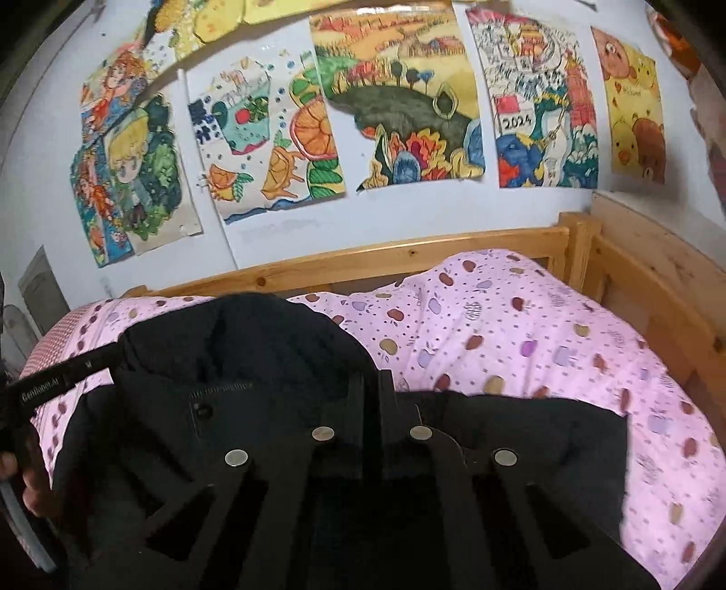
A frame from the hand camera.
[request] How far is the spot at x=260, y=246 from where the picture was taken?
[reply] Roughly 52.8 cm
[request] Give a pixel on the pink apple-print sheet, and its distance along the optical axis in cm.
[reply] x=522, y=327, 23.3 cm
